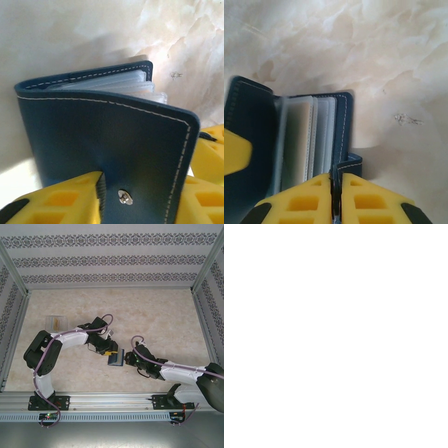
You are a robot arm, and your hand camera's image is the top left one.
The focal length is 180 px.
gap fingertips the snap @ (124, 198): 0.015 m
